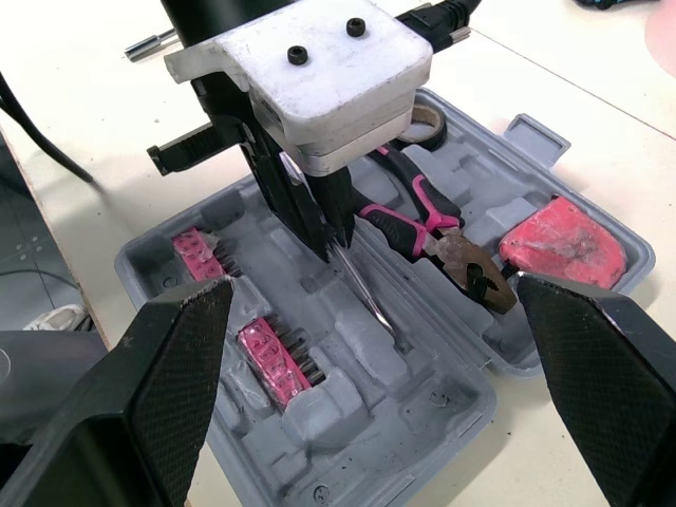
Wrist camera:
Question: what is distance of pixel (630,107) to the camera
Report lengths in mm. Number only.
Answer: 312

Question: Which is further off, pixel (410,378) or pixel (639,112)?
Answer: pixel (639,112)

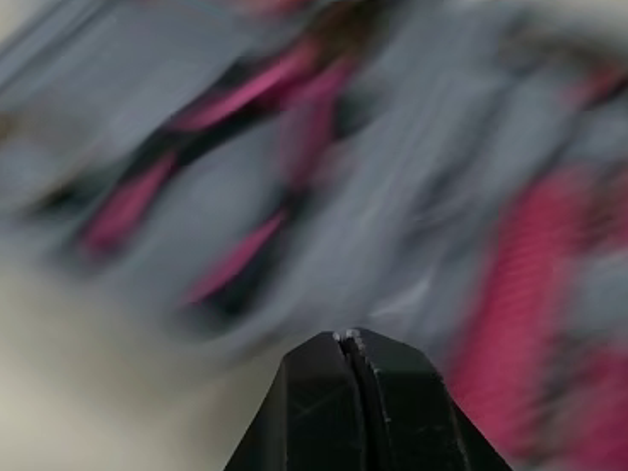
Question: what is distance of pixel (589,284) to the camera
Report lengths in mm. Number only.
Answer: 197

Question: Which is further off, pixel (267,429) or pixel (529,453)?
Answer: pixel (529,453)

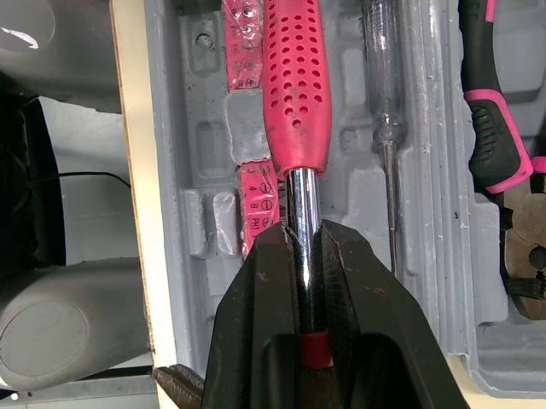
Question: what is distance of pixel (473,201) to the camera
Report lengths in mm. Number only.
Answer: 143

Question: Which is further off, pixel (490,231) or pixel (84,14)?
Answer: pixel (84,14)

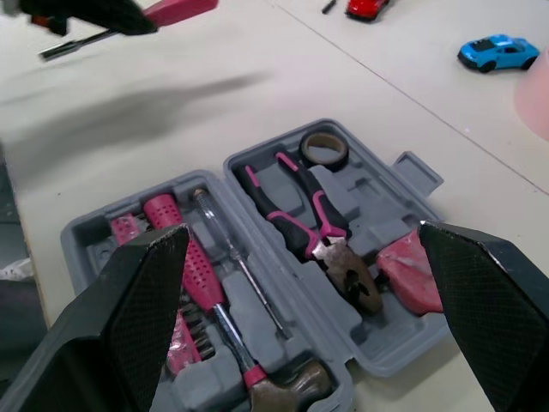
Question: what is distance of pixel (135,190) to the camera
Report lengths in mm. Number only.
Answer: 286

Question: Which is further off, pixel (189,149) or pixel (316,293)?
Answer: pixel (189,149)

